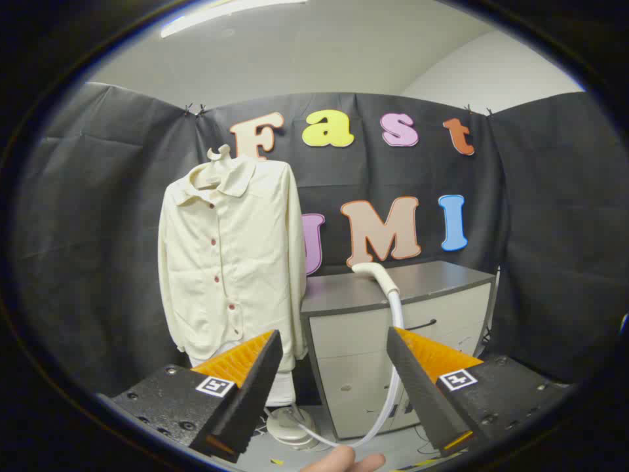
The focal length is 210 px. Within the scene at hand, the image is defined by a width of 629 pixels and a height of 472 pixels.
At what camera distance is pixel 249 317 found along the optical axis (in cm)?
45.6

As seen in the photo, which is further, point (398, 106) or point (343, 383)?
point (398, 106)

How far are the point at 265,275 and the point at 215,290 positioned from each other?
14.6 cm

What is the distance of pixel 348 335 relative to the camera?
1.387ft

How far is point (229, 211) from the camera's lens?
488 millimetres

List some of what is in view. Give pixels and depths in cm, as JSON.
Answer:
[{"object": "shirt", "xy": [230, 269], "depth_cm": 47.2}, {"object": "cabinet", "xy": [362, 371], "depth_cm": 42.8}]

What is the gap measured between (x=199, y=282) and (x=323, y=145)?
76.5 cm

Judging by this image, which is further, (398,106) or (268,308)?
(398,106)

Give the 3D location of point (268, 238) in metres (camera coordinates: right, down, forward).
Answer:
(-0.106, 0.007, 0.475)

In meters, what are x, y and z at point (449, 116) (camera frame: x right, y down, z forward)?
(0.710, -0.771, 0.789)

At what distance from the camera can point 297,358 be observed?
1.556 ft

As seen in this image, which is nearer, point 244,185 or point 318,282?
point 244,185

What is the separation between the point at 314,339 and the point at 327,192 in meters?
0.639

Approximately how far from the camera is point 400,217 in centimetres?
83.3

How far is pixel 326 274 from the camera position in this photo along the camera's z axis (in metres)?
0.868

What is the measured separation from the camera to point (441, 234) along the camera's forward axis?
32.41 inches

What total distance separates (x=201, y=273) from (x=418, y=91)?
1588mm

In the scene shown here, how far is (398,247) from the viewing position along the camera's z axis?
0.839 m
